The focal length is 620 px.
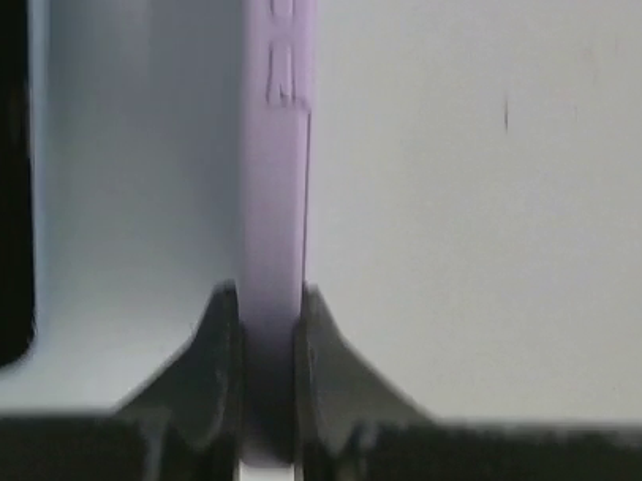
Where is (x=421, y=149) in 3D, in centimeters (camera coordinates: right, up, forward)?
(3.3, 3.0, 20.8)

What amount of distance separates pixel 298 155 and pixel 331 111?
8.6 centimetres

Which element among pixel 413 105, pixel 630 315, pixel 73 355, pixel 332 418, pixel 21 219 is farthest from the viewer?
pixel 630 315

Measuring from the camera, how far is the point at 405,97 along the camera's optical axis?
20.1cm

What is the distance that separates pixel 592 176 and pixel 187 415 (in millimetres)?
208

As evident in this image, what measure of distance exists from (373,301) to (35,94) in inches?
4.92

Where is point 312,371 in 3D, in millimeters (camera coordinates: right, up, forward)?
(-1, -20, 95)

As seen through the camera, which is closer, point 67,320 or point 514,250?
point 67,320

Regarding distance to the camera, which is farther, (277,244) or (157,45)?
(157,45)

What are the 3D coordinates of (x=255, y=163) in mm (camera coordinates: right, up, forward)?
(-12, 14, 109)

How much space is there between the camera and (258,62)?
4.10 inches

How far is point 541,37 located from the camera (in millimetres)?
217

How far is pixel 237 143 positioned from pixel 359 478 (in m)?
0.155

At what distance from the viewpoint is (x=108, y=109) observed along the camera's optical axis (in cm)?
16.4

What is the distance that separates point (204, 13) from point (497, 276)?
0.461 feet

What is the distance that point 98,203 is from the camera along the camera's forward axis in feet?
0.555

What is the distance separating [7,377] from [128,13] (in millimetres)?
107

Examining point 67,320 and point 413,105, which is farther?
point 413,105

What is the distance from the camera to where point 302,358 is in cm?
10.2

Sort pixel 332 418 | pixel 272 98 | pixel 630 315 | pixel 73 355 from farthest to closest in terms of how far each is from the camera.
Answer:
pixel 630 315, pixel 73 355, pixel 272 98, pixel 332 418

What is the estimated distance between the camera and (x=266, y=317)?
11.7 centimetres

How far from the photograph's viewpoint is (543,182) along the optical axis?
0.233m

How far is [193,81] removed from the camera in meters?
0.172
